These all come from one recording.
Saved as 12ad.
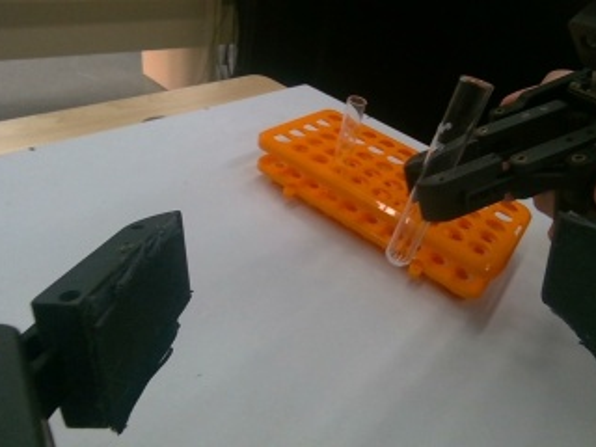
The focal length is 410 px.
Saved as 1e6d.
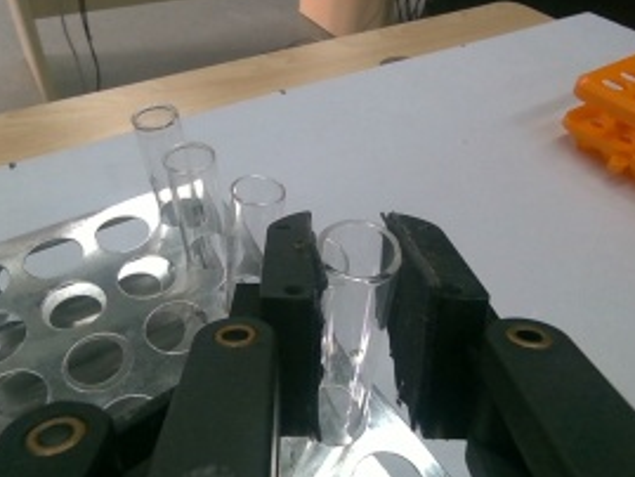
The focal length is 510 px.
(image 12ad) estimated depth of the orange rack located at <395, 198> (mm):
338
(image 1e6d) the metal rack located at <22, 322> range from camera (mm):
146
